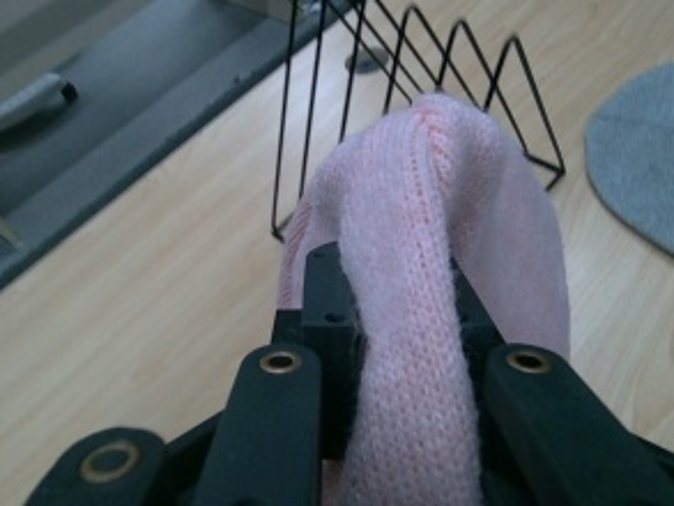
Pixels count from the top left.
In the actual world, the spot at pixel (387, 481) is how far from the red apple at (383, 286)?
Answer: can't see any red apple
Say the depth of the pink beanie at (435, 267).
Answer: 84 mm
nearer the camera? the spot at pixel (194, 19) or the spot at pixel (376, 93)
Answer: the spot at pixel (376, 93)
